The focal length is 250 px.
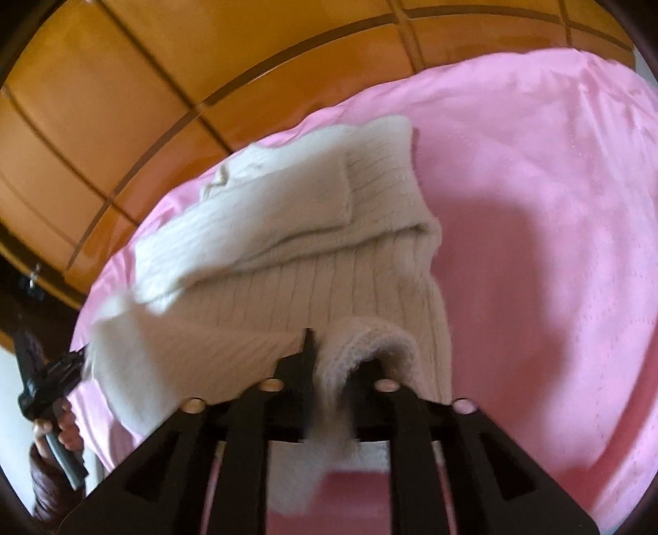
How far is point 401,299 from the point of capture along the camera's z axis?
0.529 ft

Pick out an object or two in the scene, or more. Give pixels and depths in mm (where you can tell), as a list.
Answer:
- pink sheet (554, 246)
- sweater (287, 263): 218 mm

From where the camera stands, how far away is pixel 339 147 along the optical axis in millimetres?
241

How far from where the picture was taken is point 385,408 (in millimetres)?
71

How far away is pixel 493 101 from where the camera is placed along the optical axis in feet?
0.720

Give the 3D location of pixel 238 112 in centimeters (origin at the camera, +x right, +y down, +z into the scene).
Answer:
(-16.3, -29.4, 36.9)

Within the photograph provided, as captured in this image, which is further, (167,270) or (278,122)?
(278,122)

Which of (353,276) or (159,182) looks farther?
(159,182)

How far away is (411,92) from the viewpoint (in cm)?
28.0

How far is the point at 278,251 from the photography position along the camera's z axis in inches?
8.67

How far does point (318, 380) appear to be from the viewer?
89mm

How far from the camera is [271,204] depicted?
0.800 ft

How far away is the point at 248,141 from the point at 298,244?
33.8cm

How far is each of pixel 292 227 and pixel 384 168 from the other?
9.6 centimetres

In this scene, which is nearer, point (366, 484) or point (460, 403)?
point (460, 403)

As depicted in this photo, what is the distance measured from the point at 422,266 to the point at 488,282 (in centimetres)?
5.1

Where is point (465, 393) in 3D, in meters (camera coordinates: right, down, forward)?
(0.084, 0.073, 0.130)

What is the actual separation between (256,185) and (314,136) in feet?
0.315
